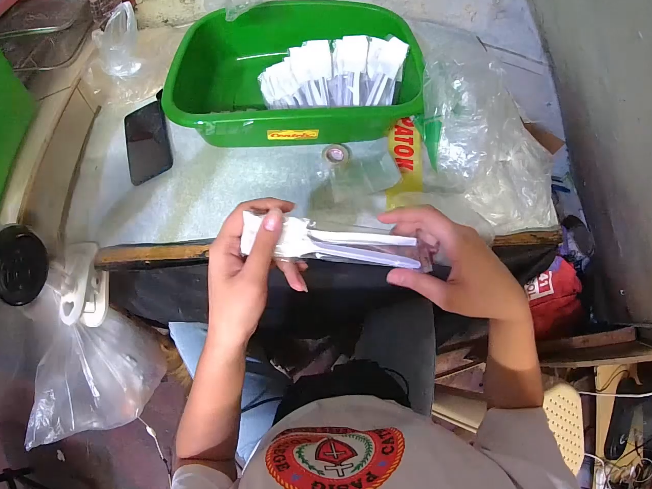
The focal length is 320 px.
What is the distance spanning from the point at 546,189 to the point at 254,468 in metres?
0.574

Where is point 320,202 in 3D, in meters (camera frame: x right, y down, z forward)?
(-0.008, -0.061, 0.456)

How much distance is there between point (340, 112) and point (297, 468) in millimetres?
440

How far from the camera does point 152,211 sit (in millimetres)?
443

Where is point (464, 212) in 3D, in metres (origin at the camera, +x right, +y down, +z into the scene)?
(0.197, -0.048, 0.417)

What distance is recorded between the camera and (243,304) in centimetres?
25.2

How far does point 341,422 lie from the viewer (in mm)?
381

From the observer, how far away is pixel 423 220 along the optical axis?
0.256 metres

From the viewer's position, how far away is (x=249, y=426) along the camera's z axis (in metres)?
0.454

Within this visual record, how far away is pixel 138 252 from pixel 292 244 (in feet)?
0.988

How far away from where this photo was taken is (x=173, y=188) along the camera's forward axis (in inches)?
17.99

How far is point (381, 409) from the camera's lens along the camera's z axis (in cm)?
40.6

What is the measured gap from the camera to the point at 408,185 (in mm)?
473

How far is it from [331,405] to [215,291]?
10.56 inches

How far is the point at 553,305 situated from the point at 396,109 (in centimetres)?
101.8

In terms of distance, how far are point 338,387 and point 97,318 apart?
0.429 metres

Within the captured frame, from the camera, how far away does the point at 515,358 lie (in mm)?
271

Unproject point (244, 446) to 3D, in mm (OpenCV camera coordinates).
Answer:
(-131, 309, 401)
